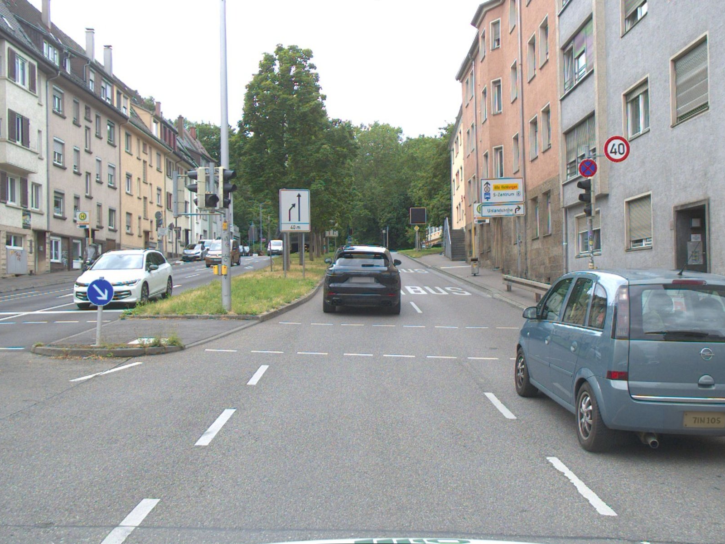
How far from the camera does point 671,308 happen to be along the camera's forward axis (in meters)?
5.99

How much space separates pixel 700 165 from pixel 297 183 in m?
19.6

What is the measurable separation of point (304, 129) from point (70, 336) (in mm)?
22101

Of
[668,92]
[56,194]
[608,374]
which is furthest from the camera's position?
[56,194]

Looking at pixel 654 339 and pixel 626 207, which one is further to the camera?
pixel 626 207

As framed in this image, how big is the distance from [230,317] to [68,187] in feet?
110

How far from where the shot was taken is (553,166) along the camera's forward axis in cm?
2645

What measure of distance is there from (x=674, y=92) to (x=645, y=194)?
266cm

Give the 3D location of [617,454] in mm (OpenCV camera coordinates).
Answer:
(2081, 1415, 5942)

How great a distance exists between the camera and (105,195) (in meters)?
52.2

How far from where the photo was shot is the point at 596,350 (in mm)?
6522

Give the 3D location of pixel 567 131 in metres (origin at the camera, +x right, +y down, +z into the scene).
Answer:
(6.81, -4.42, 24.12)

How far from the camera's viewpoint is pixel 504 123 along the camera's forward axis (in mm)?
34512

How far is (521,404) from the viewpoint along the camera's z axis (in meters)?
8.56

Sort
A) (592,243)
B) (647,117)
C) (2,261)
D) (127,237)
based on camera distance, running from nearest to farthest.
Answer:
(647,117), (592,243), (2,261), (127,237)

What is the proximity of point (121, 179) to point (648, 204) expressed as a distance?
45362mm

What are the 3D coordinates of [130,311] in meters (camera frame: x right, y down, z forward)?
(-5.21, 0.84, 16.51)

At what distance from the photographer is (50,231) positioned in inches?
1675

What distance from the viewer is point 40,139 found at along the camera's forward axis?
41.9 meters

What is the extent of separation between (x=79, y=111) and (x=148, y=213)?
1595 centimetres

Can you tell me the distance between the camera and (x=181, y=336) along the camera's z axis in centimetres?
1219

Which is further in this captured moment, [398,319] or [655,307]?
[398,319]

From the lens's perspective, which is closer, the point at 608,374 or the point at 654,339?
the point at 654,339
